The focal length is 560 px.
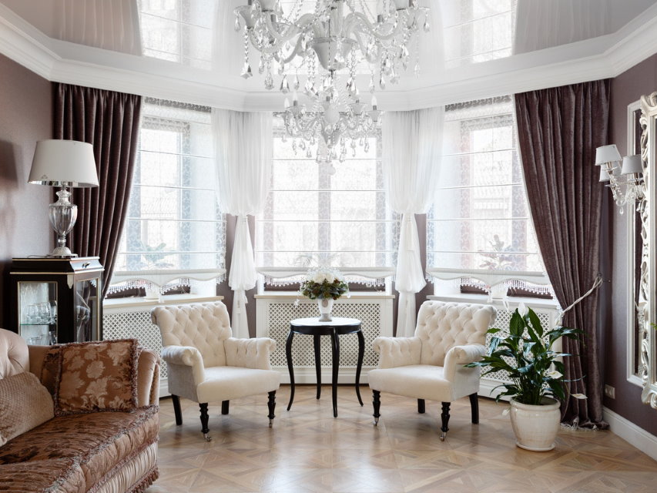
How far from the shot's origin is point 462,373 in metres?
4.00

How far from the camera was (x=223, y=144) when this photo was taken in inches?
208

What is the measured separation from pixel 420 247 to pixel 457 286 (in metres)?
0.51

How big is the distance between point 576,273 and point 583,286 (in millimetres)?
112

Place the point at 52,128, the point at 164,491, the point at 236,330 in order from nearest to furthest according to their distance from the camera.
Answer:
the point at 164,491, the point at 52,128, the point at 236,330

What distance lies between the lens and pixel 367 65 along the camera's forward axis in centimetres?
489

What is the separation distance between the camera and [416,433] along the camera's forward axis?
4.06 m

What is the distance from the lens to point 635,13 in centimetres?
350

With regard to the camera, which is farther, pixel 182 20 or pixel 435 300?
pixel 435 300

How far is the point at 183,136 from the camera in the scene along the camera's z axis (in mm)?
5196

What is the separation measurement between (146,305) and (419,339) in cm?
236

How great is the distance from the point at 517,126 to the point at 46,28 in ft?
11.9

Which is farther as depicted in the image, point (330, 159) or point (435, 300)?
point (435, 300)

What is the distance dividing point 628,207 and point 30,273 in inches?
160

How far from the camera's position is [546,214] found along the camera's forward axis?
4498 millimetres

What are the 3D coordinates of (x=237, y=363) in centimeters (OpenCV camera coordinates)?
(-71, 91, 440)

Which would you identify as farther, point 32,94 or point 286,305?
point 286,305

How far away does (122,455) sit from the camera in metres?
2.73

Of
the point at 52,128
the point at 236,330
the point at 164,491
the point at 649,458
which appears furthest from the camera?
the point at 236,330

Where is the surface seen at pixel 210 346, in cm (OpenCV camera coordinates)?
(-93, 79, 445)

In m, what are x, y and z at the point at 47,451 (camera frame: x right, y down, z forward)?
(-1.22, 0.89, 2.42)

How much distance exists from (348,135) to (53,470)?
2.45m

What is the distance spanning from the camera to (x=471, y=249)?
16.8 ft
